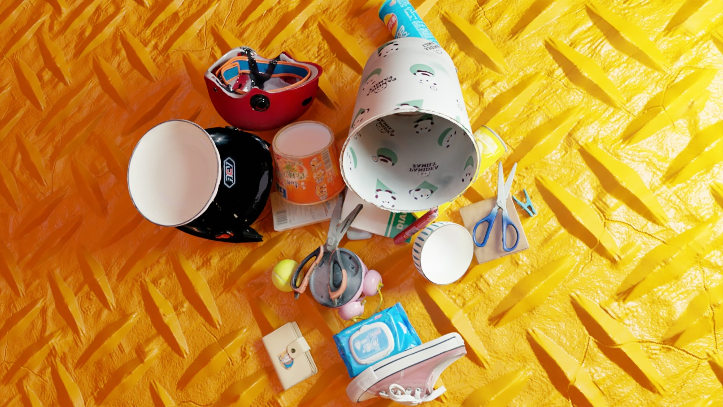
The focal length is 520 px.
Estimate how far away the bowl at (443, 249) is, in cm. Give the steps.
Opposite edges: (441, 221), (441, 285)
Physical size across the line of sight ≈ 11.9 cm
Size in pixels = 285 - 221 = 64 px
Depth = focal length * physical size / size in pixels = 520 * 11.9 / 64 = 96.7 cm
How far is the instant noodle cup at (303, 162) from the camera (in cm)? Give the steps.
Opposite edges: (307, 120), (307, 204)
Physical size across the line of sight ≈ 16.7 cm
Size in pixels = 204 - 120 = 84 px
Depth = focal length * physical size / size in pixels = 520 * 16.7 / 84 = 103.4 cm
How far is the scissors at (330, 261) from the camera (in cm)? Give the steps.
Opposite edges: (343, 197), (315, 300)
Physical size across the line of sight ≈ 20.6 cm
Size in pixels = sqrt((343 - 315)^2 + (300 - 197)^2) = 107 px
Depth = focal length * physical size / size in pixels = 520 * 20.6 / 107 = 100.1 cm
